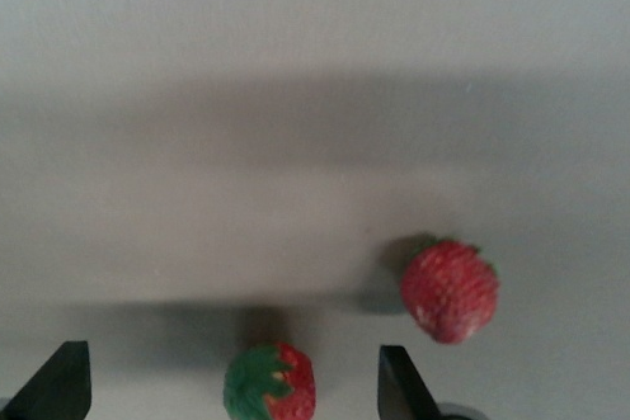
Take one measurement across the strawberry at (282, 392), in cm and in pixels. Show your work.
True span ~ 3.0 cm
Opposite edges: (224, 392), (314, 392)
Span in pixels = 314 - 224 = 90 px
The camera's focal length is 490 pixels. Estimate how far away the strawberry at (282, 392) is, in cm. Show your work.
Depth = focal length * true span / span in pixels = 490 * 3.0 / 90 = 16.3 cm
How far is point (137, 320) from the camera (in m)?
0.18
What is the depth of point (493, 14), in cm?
15.1
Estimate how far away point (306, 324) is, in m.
0.18
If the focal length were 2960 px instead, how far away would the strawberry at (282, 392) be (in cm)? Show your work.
Depth = focal length * true span / span in pixels = 2960 * 3.0 / 90 = 98.7 cm
